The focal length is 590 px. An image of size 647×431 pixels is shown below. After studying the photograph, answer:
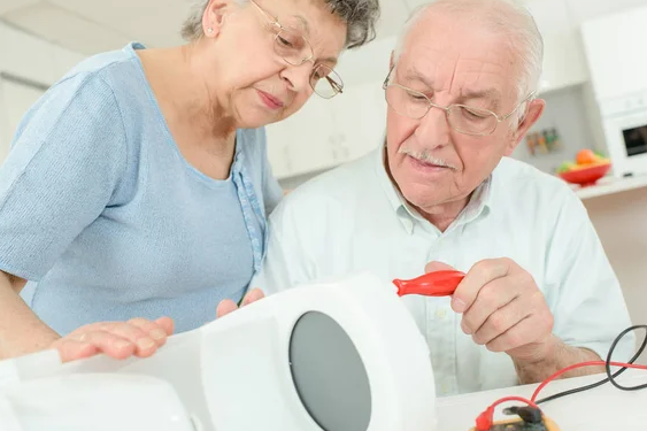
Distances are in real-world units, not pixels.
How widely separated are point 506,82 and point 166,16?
3260 mm

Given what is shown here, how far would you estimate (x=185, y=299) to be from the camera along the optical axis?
107 centimetres

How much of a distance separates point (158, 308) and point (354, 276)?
25.3 inches

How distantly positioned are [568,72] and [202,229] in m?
3.90

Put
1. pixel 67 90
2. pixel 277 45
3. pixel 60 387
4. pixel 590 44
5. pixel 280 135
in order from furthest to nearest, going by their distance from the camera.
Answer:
pixel 280 135, pixel 590 44, pixel 277 45, pixel 67 90, pixel 60 387

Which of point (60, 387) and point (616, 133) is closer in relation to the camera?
point (60, 387)

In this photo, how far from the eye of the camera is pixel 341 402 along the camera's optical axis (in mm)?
516

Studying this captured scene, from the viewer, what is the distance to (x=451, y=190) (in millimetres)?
1089

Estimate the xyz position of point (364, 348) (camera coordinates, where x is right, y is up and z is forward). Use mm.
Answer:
(33, -106, 472)

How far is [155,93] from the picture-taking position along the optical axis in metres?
1.03

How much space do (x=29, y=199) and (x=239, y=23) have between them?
498 millimetres

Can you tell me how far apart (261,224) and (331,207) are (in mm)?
148

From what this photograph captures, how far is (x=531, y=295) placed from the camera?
0.76 metres

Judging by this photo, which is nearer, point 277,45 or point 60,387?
point 60,387

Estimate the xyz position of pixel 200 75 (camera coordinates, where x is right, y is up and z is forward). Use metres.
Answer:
(-0.23, 0.26, 1.10)

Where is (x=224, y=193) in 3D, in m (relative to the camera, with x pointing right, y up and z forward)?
(-0.19, 0.04, 1.12)

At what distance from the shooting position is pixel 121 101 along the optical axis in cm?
90

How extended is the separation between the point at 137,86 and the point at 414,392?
711 mm

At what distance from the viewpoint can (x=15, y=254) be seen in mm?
742

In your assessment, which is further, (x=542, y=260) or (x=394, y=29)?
(x=394, y=29)

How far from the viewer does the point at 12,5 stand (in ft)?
11.2

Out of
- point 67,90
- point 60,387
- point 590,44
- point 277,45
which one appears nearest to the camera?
point 60,387

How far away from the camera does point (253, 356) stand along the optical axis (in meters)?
0.56
